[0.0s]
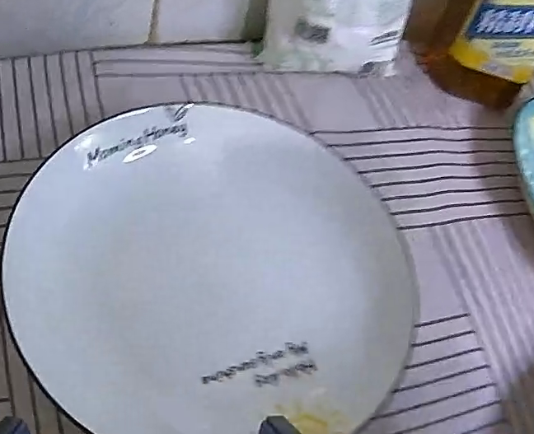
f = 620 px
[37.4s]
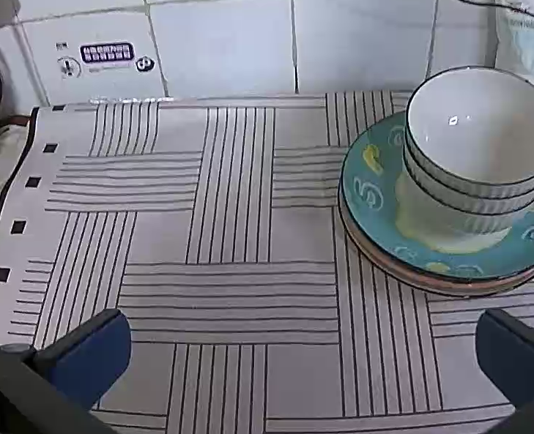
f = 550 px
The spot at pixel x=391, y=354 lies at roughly 15.5 inches from the camera.
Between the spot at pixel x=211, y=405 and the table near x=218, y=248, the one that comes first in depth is the spot at pixel x=211, y=405.
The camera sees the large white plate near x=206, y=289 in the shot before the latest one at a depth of 11.5 inches.
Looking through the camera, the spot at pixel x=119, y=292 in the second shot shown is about 17.7 inches away.
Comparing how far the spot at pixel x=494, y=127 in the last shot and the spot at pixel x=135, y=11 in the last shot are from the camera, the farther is the spot at pixel x=135, y=11 in the last shot.
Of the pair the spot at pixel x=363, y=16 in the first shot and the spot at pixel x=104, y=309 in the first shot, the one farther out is the spot at pixel x=363, y=16 in the first shot.
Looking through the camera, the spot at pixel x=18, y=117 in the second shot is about 24.4 inches away.
